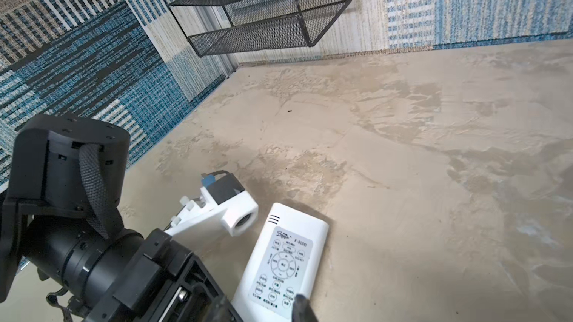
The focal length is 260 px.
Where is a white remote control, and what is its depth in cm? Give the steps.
Position in the image: (281, 270)
Opposite edges: (243, 274), (311, 292)
Apparent span = √((311 − 243)² + (292 − 274)²) = 70 px
True span ≈ 5.4 cm
Depth = focal length × true span ÷ apparent span = 260 × 5.4 ÷ 70 = 20.1 cm
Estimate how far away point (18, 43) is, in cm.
45.7
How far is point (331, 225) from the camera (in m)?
0.241
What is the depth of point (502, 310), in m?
0.154
